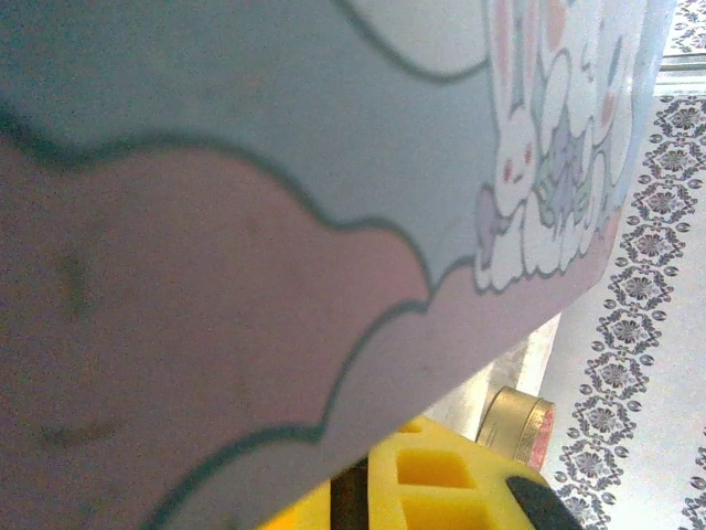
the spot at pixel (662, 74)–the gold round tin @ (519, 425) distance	0.551 metres
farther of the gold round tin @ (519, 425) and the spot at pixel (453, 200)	The gold round tin @ (519, 425)
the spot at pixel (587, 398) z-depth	0.571 metres
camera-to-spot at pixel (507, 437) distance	0.337 metres
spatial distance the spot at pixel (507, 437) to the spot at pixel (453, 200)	0.328 metres
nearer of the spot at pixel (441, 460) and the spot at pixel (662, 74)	The spot at pixel (441, 460)
